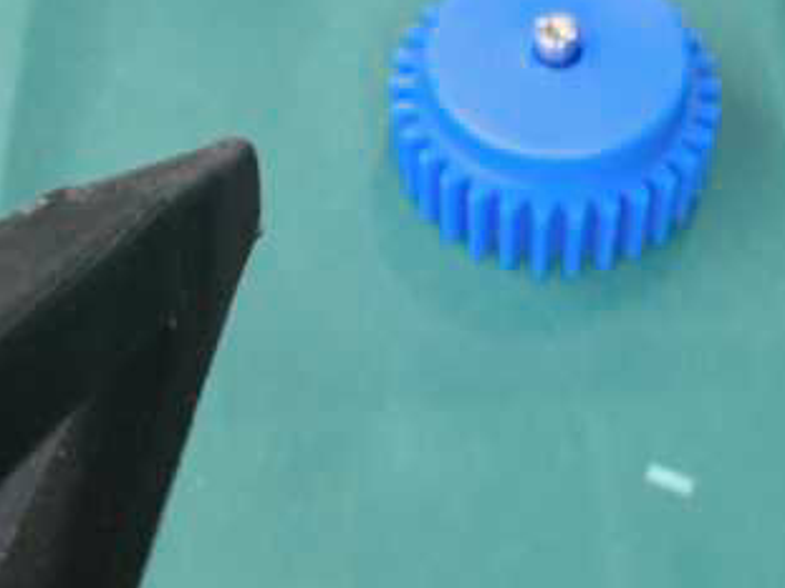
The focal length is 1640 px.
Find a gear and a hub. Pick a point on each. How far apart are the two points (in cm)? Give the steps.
Gear: at (559, 109), depth ≈ 42.2 cm
Hub: at (559, 39), depth ≈ 43.0 cm
Gap across the image ≈ 1.8 cm
Depth gap = 43.0 - 42.2 = 0.8 cm
Straight-line distance = √(gap across the image² + depth gap²) = √(1.8² + 0.8²) = 2.0 cm
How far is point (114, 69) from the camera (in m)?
0.47
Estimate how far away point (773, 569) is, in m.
0.39
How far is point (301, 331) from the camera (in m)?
0.42
